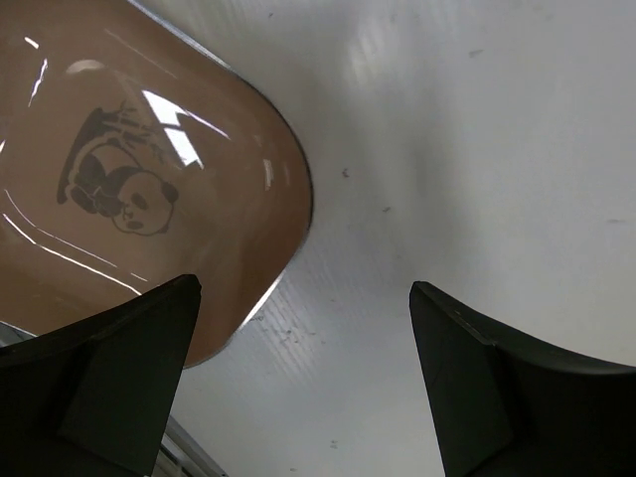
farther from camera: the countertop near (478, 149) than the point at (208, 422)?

no

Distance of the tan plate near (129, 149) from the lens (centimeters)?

16.4 centimeters

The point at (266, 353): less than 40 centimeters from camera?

yes

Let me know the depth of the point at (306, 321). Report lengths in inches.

8.3 inches

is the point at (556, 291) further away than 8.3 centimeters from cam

yes

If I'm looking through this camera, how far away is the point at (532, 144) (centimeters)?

16.6 centimeters

